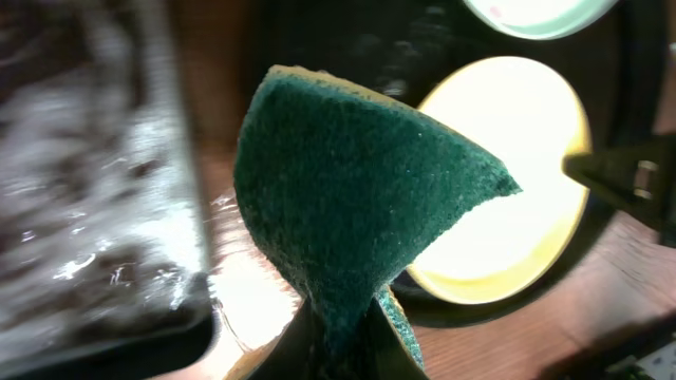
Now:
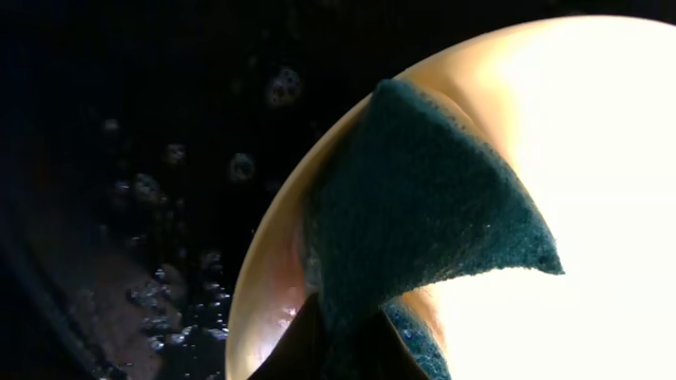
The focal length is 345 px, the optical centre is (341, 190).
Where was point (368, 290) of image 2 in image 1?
on the gripper
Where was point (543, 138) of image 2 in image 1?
[473, 98]
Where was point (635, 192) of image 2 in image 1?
[505, 123]
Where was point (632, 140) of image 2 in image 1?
[503, 101]
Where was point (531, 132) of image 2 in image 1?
[469, 95]
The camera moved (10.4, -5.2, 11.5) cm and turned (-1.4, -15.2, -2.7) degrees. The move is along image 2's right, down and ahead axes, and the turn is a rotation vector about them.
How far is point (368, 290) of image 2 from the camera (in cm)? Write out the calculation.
Match in image 1: it moves with the camera, so can't triangulate
Depth by eye ≈ 8.3 cm
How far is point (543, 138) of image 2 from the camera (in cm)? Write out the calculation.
Match in image 1: (473, 98)
Lens distortion: small
With the camera's turn undone = (473, 98) rotated by (1.4, 15.2, 2.7) degrees = (600, 83)
Shift in x = 600 - 543 = 57 px
Pixels from centre = 600 - 341 = 259 px
Depth = (focal length · move right - pixels from centre · move ahead) / shift = (345 · 10.4 - 259 · 11.5) / 57 = (3588 - 2978.5) / 57 = 609.5 / 57 = 10.7 cm
